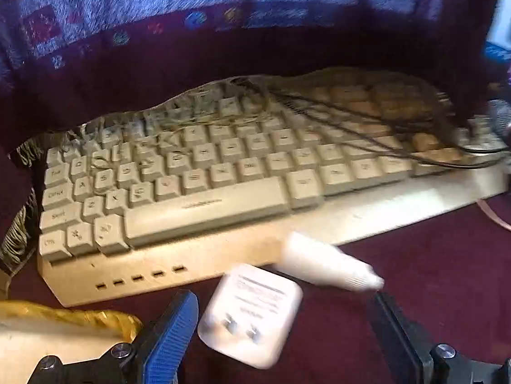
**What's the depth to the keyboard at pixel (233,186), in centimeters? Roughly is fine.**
About 17 centimeters from the camera.

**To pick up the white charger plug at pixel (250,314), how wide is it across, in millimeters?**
44 millimeters wide.

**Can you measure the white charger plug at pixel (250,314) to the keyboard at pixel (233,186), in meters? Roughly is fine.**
About 0.08 meters, straight-line.

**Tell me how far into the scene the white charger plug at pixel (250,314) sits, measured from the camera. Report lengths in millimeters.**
I'd say 133 millimeters.

